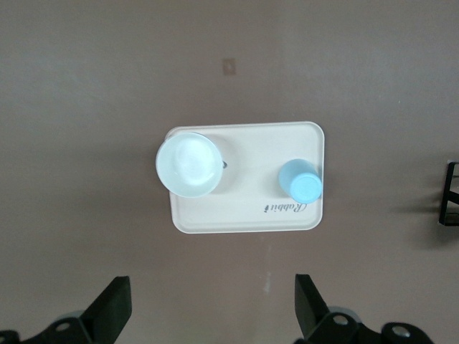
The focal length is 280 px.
Question: The light blue cup, left of the hand or right of it?
[A] right
[B] left
Answer: A

Question: Depth of the light blue cup from the viewer?
[A] 46.8 centimeters
[B] 33.2 centimeters
Answer: A

